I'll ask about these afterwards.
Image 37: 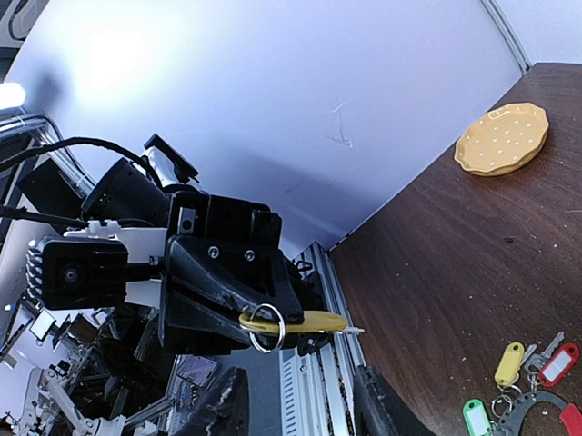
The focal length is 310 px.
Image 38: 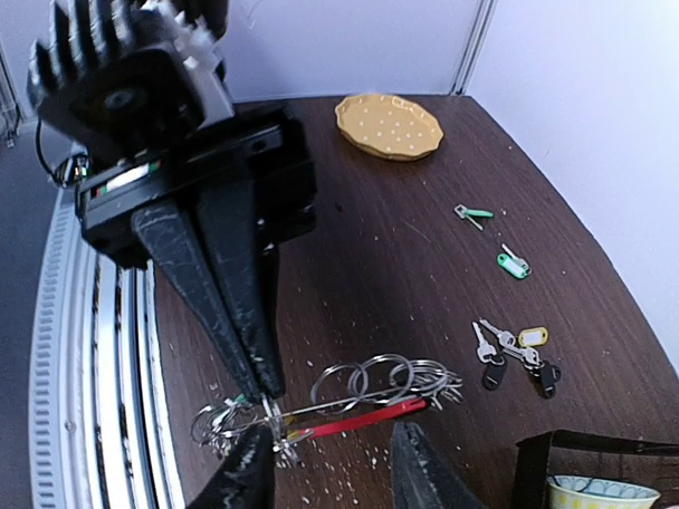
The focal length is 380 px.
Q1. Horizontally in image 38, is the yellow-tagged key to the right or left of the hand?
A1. right

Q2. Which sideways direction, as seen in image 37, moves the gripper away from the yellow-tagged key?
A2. left

